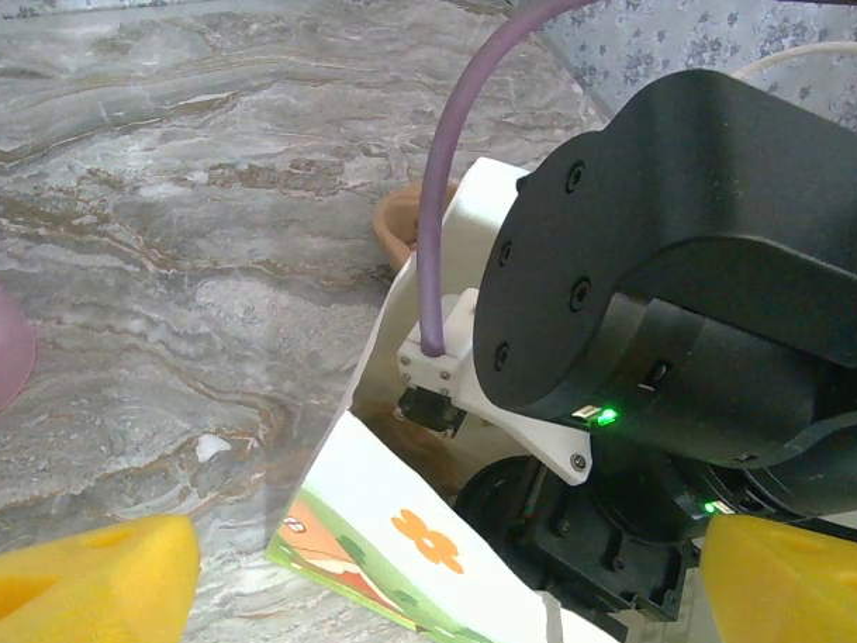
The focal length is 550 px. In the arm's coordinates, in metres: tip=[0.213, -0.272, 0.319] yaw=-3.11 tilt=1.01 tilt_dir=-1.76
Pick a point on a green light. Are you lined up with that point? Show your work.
Green light: pixel (608, 415)
Spot straight below the gripper: (292, 626)
Error right in the picture ≈ 0.028 m
Error up in the picture ≈ 0.023 m
Picture right, in the arm's axes = (cos(yaw), sin(yaw)) = (cos(-3.11), sin(-3.11)) = (-1.000, -0.032)
Picture up, in the arm's axes = (-sin(yaw), cos(yaw)) = (0.032, -1.000)
Move = error right · picture right + error up · picture up = 0.028 · (-1.000, -0.032) + 0.023 · (0.032, -1.000) = (-0.027, -0.024) m
New position = tip + move = (0.213, -0.272) + (-0.027, -0.024) = (0.186, -0.296) m
Length of the move = √((-0.027)² + (-0.024)²) = 0.036 m
Lined up (within 0.02 m)? 0.036 ≥ 0.02, so no
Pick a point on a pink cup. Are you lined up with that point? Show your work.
Pink cup: pixel (7, 331)
Spot straight below the gripper: (292, 626)
Error right in the picture ≈ -0.189 m
Error up in the picture ≈ 0.148 m
Picture right, in the arm's axes = (cos(yaw), sin(yaw)) = (cos(-3.11), sin(-3.11)) = (-1.000, -0.032)
Picture up, in the arm's axes = (-sin(yaw), cos(yaw)) = (0.032, -1.000)
Move = error right · picture right + error up · picture up = -0.189 · (-1.000, -0.032) + 0.148 · (0.032, -1.000) = (0.194, -0.142) m
New position = tip + move = (0.213, -0.272) + (0.194, -0.142) = (0.407, -0.414) m
Length of the move = √(0.194² + (-0.142)²) = 0.240 m
Lined up (within 0.02 m)? 0.240 ≥ 0.02, so no
